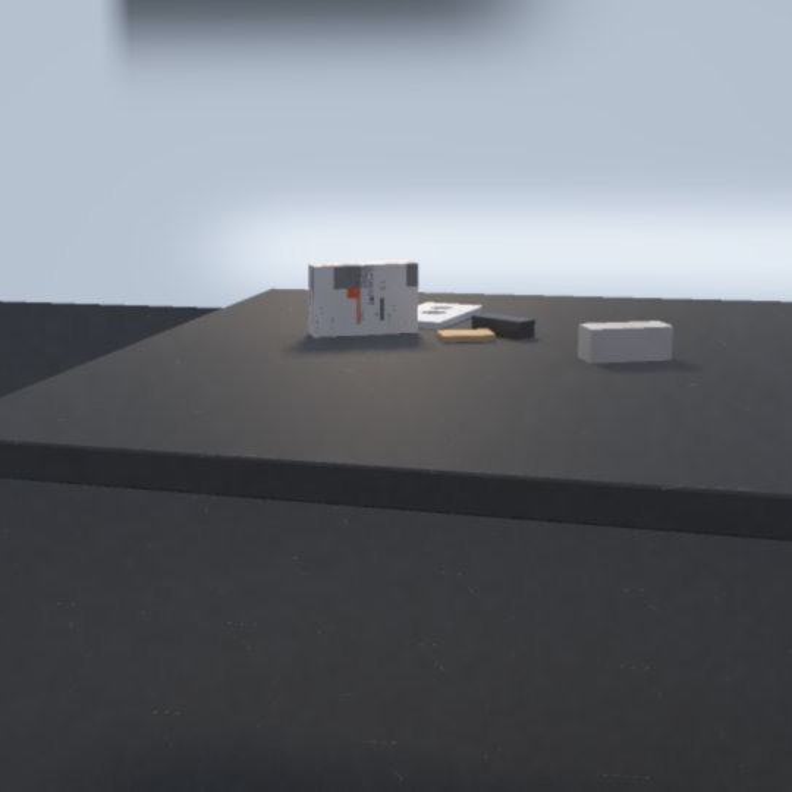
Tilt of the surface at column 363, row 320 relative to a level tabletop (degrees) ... 90 degrees
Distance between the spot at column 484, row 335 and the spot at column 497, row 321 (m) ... 0.04 m
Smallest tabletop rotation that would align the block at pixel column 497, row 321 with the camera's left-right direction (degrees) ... 45 degrees
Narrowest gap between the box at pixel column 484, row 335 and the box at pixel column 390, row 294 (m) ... 0.04 m
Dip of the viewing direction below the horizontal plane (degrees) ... 13 degrees
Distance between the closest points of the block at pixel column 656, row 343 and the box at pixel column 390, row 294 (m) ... 0.21 m
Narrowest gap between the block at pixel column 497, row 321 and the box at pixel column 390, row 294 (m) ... 0.06 m
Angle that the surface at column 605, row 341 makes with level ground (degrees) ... 90 degrees
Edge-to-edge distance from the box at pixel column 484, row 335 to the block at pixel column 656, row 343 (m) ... 0.11 m
